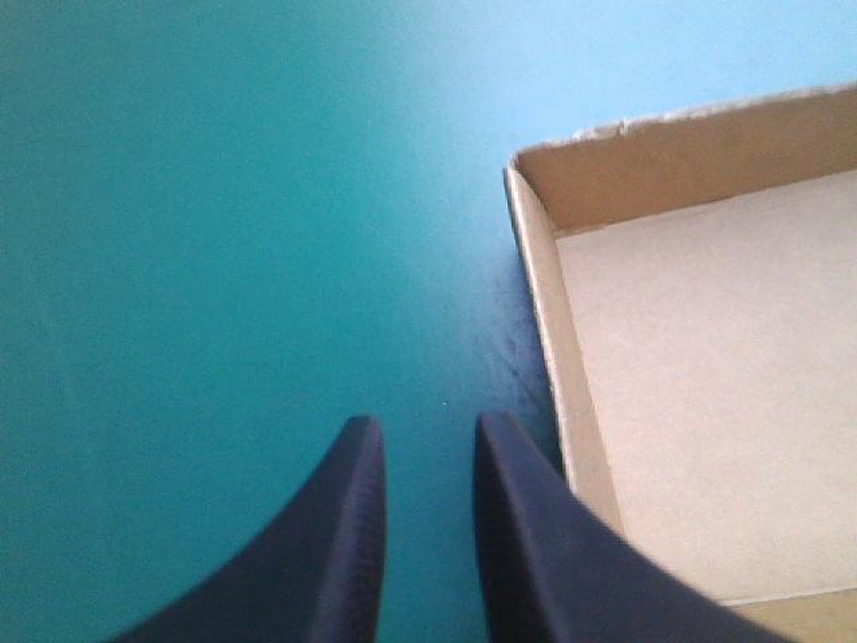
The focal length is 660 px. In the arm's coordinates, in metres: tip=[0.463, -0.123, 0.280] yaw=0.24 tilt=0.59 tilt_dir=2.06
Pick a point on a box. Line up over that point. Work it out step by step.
Box: at (696, 377)
Going straight down, the gripper lands at: (499, 437)
Error right in the image ≈ 0.092 m
Error up in the image ≈ 0.025 m
Image right, in the arm's axes = (cos(yaw), sin(yaw)) = (cos(0.24), sin(0.24)) = (0.971, 0.238)
Image up, in the arm's axes = (-sin(yaw), cos(yaw)) = (-0.238, 0.971)
Move = error right × image right + error up × image up = 0.092 × (0.971, 0.238) + 0.025 × (-0.238, 0.971) = (0.083, 0.046) m
Goal = tip + move = (0.463, -0.123) + (0.083, 0.046) = (0.546, -0.077) m
Length of the move = √(0.083² + 0.046²) = 0.095 m
Lined up already (within 0.02 m)? 0.095 ≥ 0.02, so no
